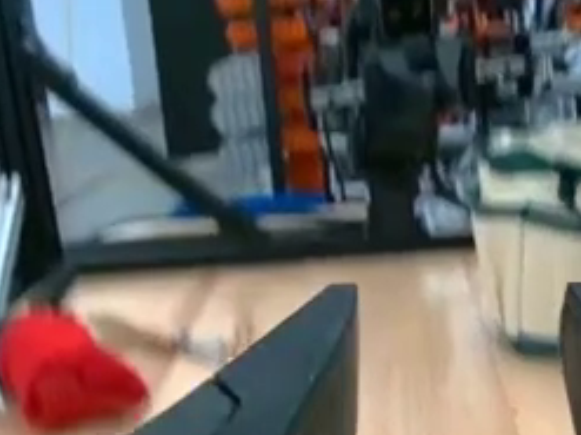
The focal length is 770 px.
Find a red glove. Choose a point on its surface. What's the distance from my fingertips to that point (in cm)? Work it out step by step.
Where the fingertips would meet: at (457, 315), depth ≈ 10.9 cm
Red glove: at (74, 386), depth ≈ 47.4 cm
Forward = object depth - fingertip depth = 47.4 - 10.9 = 36.5 cm
Right of the fingertips ≈ -20.3 cm
Down from the fingertips ≈ 10.7 cm
Straight-line distance = √(forward² + right² + down²) = √(36.5² + (-20.3)² + 10.7²) = 43.1 cm
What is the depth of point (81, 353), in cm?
48.1
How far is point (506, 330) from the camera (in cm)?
54.2
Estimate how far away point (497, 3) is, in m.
2.208
